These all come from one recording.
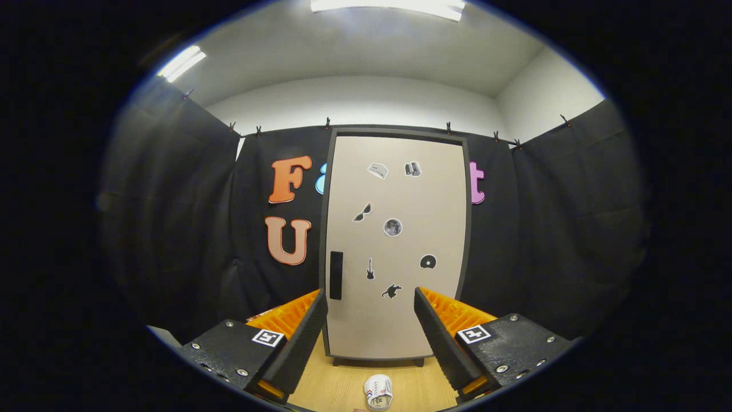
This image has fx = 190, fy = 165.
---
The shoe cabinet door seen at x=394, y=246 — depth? Depth: 42.8 cm.
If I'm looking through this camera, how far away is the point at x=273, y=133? Its depth is about 100.3 cm.
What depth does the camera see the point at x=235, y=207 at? Around 89.2 cm.
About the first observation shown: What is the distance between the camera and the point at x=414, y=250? The depth is 42.7 cm.
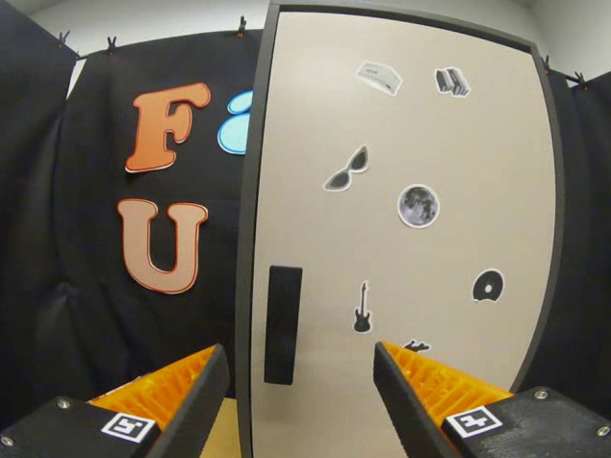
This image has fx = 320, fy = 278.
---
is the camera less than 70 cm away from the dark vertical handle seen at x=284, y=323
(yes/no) Yes.
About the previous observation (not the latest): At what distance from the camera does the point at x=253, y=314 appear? 82.3 cm.
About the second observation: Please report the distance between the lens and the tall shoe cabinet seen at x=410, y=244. It's 29.4 cm away.
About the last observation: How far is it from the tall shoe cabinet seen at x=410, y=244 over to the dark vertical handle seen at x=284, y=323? approx 15.0 cm
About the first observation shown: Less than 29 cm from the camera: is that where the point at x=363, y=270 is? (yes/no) No.
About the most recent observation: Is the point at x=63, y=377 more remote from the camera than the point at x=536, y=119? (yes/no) Yes.
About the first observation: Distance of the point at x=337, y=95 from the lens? Roughly 144.3 cm from the viewpoint.
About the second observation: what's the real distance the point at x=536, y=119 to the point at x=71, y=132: My estimate is 114.1 cm.
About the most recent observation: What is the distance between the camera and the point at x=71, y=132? 75.2 cm from the camera.
